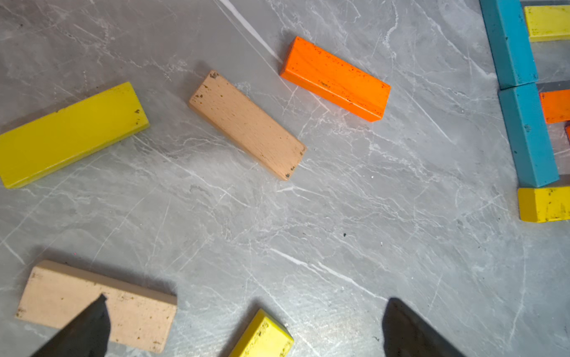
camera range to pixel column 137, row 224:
0.185 m
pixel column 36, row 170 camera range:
0.152 m
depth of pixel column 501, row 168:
0.301 m
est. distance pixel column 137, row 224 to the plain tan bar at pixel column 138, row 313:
0.052 m
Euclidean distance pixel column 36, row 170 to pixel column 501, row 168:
0.386 m
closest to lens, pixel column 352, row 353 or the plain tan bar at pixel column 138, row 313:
the plain tan bar at pixel column 138, row 313
